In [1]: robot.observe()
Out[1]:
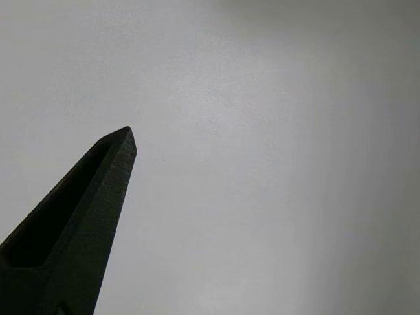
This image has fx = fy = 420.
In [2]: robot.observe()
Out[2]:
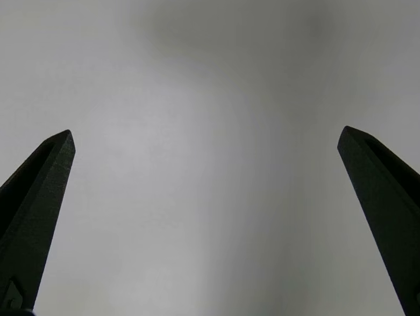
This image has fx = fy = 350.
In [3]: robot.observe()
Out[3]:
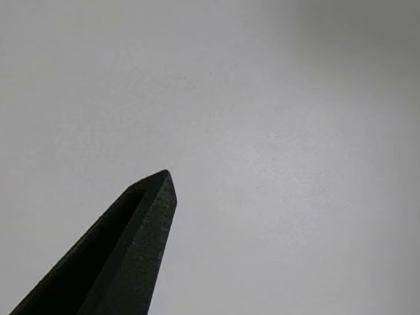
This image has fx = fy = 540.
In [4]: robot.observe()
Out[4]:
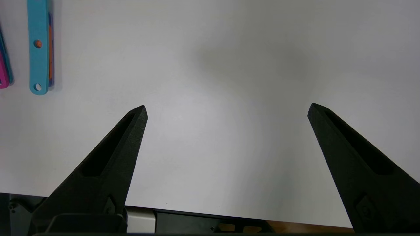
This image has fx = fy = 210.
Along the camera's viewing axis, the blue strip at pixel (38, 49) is 241 mm out.
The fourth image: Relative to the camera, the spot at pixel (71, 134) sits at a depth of 280 mm.
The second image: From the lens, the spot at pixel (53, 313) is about 311 mm away.
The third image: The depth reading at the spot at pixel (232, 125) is 260 mm.
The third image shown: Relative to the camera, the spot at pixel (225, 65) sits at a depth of 254 mm.
